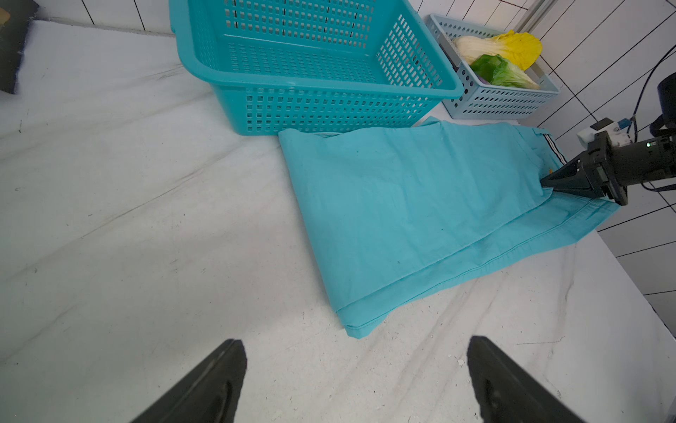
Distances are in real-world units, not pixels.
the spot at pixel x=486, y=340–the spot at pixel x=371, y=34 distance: 21.0 inches
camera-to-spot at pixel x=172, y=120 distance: 11.3 inches
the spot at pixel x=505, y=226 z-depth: 14.1 inches
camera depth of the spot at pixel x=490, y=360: 2.8 inches
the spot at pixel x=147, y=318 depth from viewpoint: 7.9 inches
